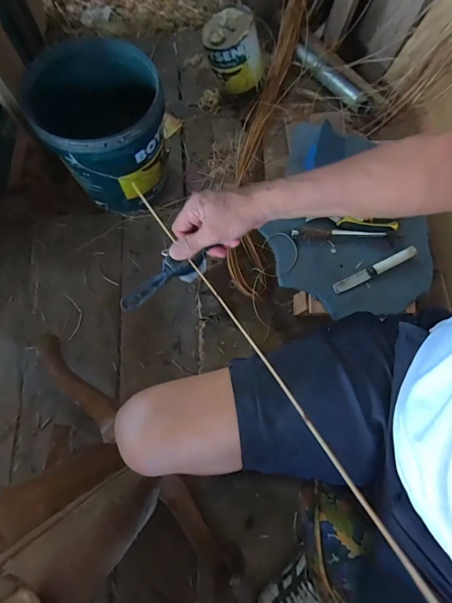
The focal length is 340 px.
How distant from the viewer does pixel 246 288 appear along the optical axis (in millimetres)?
875

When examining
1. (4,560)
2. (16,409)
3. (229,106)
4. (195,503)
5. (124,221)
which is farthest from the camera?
(229,106)

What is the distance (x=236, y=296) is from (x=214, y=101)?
0.703 m

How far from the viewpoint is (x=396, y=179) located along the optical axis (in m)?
0.355

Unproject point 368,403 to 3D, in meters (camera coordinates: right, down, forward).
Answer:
(0.172, 0.123, 0.405)

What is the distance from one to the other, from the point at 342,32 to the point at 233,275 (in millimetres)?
948

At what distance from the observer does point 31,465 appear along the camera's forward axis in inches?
30.31

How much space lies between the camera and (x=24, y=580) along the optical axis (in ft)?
1.061

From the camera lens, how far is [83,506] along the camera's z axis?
40.8 centimetres

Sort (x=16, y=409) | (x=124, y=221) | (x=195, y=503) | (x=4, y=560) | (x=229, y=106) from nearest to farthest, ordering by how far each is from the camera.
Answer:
(x=4, y=560), (x=195, y=503), (x=16, y=409), (x=124, y=221), (x=229, y=106)

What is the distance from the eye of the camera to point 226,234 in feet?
1.329

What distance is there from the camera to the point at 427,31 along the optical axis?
85.7cm

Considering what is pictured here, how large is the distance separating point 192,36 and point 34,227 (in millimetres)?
954

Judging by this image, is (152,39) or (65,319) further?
(152,39)

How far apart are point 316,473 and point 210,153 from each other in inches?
38.13

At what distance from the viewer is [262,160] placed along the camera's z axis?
3.441 feet

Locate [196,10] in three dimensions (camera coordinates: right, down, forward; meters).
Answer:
(-0.128, -1.255, 1.449)

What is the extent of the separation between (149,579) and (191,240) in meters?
0.759

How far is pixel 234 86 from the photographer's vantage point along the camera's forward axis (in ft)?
3.540

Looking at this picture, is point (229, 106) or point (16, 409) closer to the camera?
point (16, 409)

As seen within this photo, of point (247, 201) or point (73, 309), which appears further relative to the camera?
point (73, 309)

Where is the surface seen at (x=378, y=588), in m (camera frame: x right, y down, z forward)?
(0.192, 0.364, 0.425)

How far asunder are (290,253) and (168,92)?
79.2 cm
